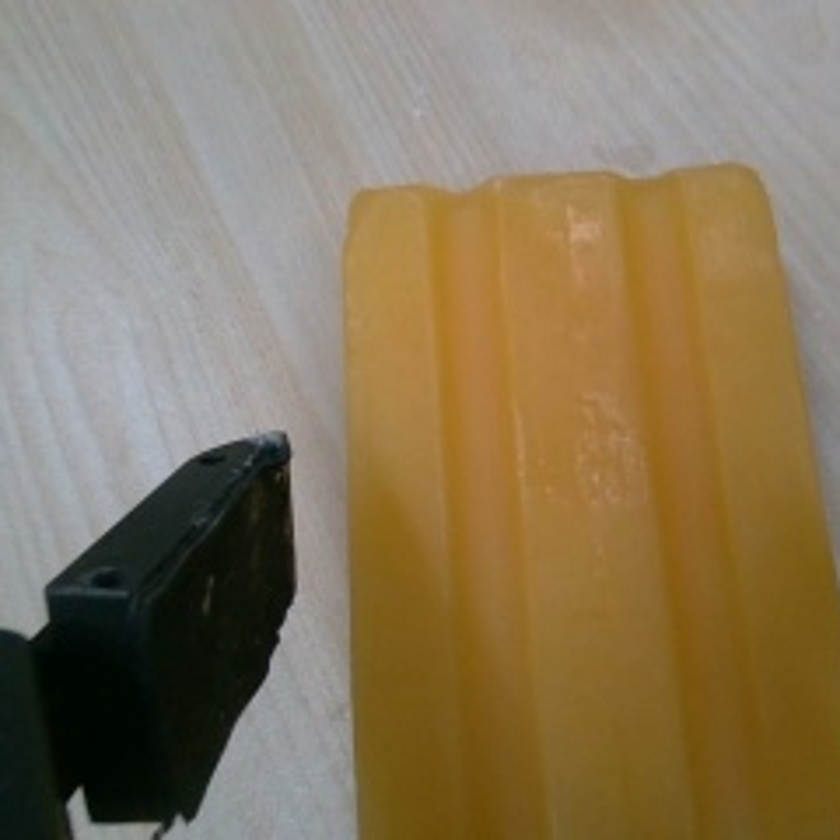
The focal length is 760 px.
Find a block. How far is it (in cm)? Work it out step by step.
Location: (596, 526)
Edges: (350, 516), (819, 501)
Apparent size = sqrt((819 - 350)^2 + (516 - 501)^2) = 469 px
Actual size ≈ 6.9 cm
Depth = focal length * actual size / apparent size = 760 * 6.9 / 469 = 11.2 cm
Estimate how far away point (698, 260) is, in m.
0.121
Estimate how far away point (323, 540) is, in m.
0.141
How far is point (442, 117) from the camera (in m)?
0.162
